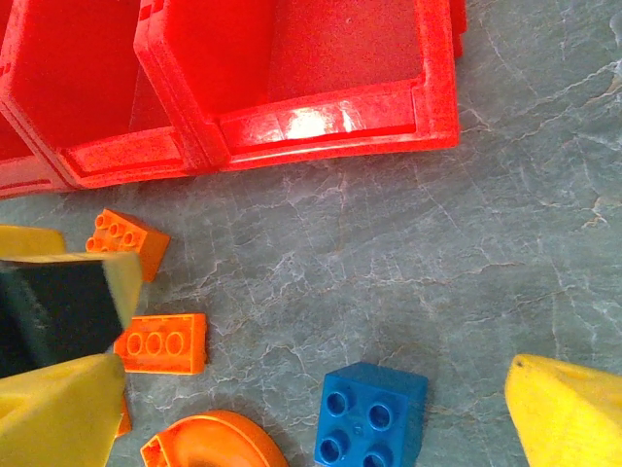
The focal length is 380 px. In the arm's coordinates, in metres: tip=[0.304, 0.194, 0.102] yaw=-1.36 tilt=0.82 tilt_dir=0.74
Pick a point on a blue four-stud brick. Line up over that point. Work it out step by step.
Blue four-stud brick: pixel (369, 417)
Where the gripper would land: (407, 349)
Gap right in the picture ~ -0.003 m
Gap up in the picture ~ -0.020 m
Picture right, in the arm's axes = (cos(yaw), sin(yaw)) = (cos(-1.36), sin(-1.36)) = (0.209, -0.978)
Picture up, in the arm's axes = (-sin(yaw), cos(yaw)) = (0.978, 0.209)
Move = gap right * picture right + gap up * picture up = -0.003 * (0.209, -0.978) + (-0.020) * (0.978, 0.209) = (-0.020, -0.001) m
Target = tip + move = (0.304, 0.194) + (-0.020, -0.001) = (0.284, 0.193) m
Length of the move = sqrt((-0.020)**2 + (-0.001)**2) = 0.02002 m
Lined up before the move (within 0.02 m)? 0.02002 >= 0.02, so no
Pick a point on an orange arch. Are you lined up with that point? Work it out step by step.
Orange arch: pixel (215, 443)
Where the gripper would land: (407, 349)
Gap right in the picture ~ -0.095 m
Gap up in the picture ~ -0.048 m
Picture right, in the arm's axes = (cos(yaw), sin(yaw)) = (cos(-1.36), sin(-1.36)) = (0.209, -0.978)
Picture up, in the arm's axes = (-sin(yaw), cos(yaw)) = (0.978, 0.209)
Move = gap right * picture right + gap up * picture up = -0.095 * (0.209, -0.978) + (-0.048) * (0.978, 0.209) = (-0.067, 0.083) m
Target = tip + move = (0.304, 0.194) + (-0.067, 0.083) = (0.237, 0.277) m
Length of the move = sqrt((-0.067)**2 + 0.083**2) = 0.107 m
Lined up (within 0.02 m)? 0.107 >= 0.02, so no
